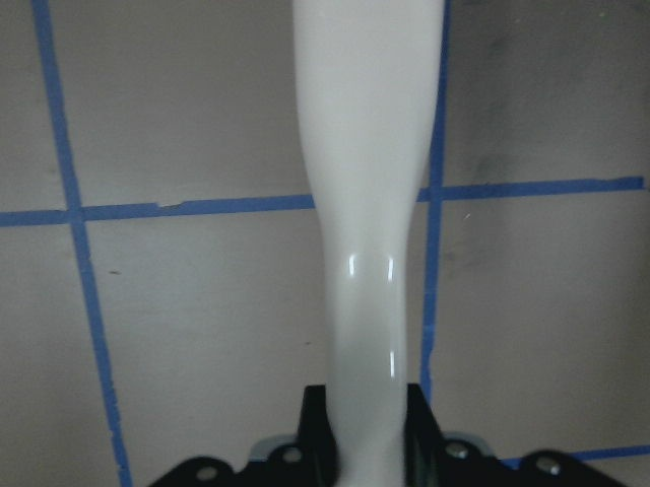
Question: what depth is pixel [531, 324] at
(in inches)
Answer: 14.4 inches

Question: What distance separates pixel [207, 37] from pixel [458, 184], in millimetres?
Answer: 190 millimetres

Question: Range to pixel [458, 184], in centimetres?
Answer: 32.8 centimetres

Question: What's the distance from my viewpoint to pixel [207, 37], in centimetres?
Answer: 28.7 centimetres

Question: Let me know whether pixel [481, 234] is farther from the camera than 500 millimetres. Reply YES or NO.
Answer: NO

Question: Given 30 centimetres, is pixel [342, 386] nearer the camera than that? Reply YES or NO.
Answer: YES

